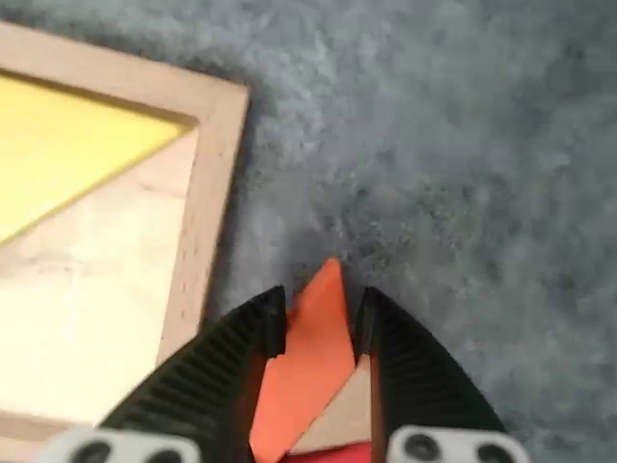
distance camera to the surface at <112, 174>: 113 mm
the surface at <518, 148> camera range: 119 mm
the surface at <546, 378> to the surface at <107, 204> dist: 142 mm
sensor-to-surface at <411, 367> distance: 95 mm
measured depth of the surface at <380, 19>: 109 mm
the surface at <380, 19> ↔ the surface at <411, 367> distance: 83 mm
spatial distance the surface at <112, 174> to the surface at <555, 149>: 118 mm
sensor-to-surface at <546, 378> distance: 139 mm
